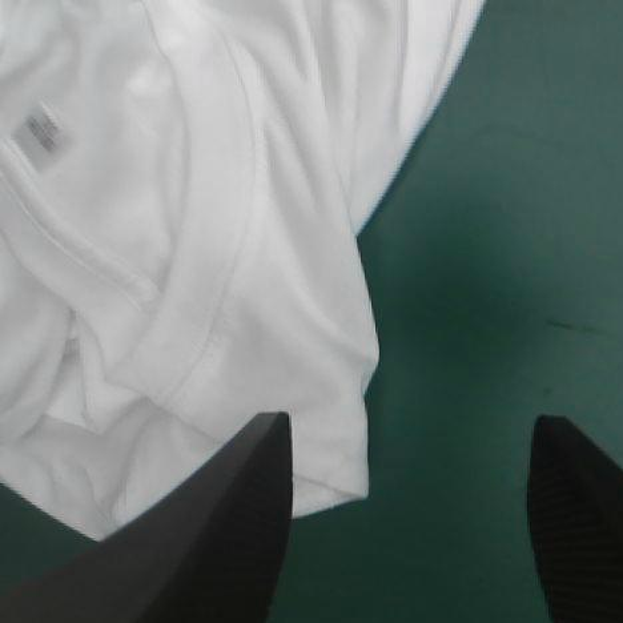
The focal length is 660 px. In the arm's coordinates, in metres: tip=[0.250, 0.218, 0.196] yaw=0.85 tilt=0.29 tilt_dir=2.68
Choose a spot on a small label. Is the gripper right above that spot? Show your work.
Small label: at (39, 133)
Going straight down, the gripper lands at: (429, 352)
Error right in the image ≈ -0.112 m
Error up in the image ≈ 0.069 m
Image right, in the arm's axes = (cos(yaw), sin(yaw)) = (cos(0.85), sin(0.85)) = (0.660, 0.751)
Image up, in the arm's axes = (-sin(yaw), cos(yaw)) = (-0.751, 0.660)
Move = error right · image right + error up · image up = -0.112 · (0.660, 0.751) + 0.069 · (-0.751, 0.660) = (-0.126, -0.039) m
New position = tip + move = (0.250, 0.218) + (-0.126, -0.039) = (0.124, 0.179) m
Distance to move = √((-0.126)² + (-0.039)²) = 0.132 m
Lined up (within 0.02 m)? 0.132 ≥ 0.02, so no
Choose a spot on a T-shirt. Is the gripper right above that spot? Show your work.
T-shirt: at (180, 240)
Going straight down, the gripper lands at: (429, 352)
Error right in the image ≈ -0.080 m
Error up in the image ≈ 0.039 m
Image right, in the arm's axes = (cos(yaw), sin(yaw)) = (cos(0.85), sin(0.85)) = (0.660, 0.751)
Image up, in the arm's axes = (-sin(yaw), cos(yaw)) = (-0.751, 0.660)
Move = error right · image right + error up · image up = -0.080 · (0.660, 0.751) + 0.039 · (-0.751, 0.660) = (-0.082, -0.034) m
New position = tip + move = (0.250, 0.218) + (-0.082, -0.034) = (0.168, 0.184) m
Distance to move = √((-0.082)² + (-0.034)²) = 0.089 m
Lined up (within 0.02 m)? 0.089 ≥ 0.02, so no
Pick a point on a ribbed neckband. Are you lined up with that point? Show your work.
Ribbed neckband: at (210, 286)
Going straight down, the gripper lands at: (429, 352)
Error right in the image ≈ -0.071 m
Error up in the image ≈ 0.024 m
Image right, in the arm's axes = (cos(yaw), sin(yaw)) = (cos(0.85), sin(0.85)) = (0.660, 0.751)
Image up, in the arm's axes = (-sin(yaw), cos(yaw)) = (-0.751, 0.660)
Move = error right · image right + error up · image up = -0.071 · (0.660, 0.751) + 0.024 · (-0.751, 0.660) = (-0.065, -0.037) m
New position = tip + move = (0.250, 0.218) + (-0.065, -0.037) = (0.185, 0.181) m
Distance to move = √((-0.065)² + (-0.037)²) = 0.075 m
Lined up (within 0.02 m)? 0.075 ≥ 0.02, so no
